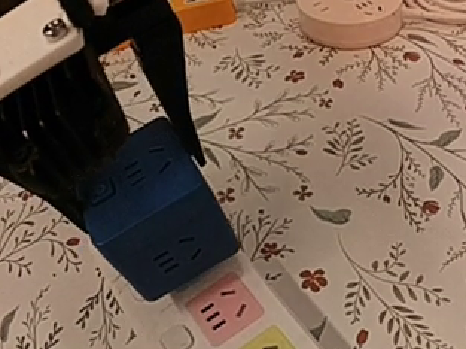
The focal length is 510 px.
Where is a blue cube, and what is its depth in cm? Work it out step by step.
Pixel: (154, 219)
Edge pixels: (97, 246), (204, 180)
Apparent span = sqrt((204 - 97)**2 + (246 - 180)**2) = 126 px
Actual span ~ 5.5 cm
Depth = focal length * actual span / apparent span = 510 * 5.5 / 126 = 22.3 cm
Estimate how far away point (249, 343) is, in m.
0.261
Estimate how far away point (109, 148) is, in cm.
13.4
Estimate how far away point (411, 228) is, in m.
0.319
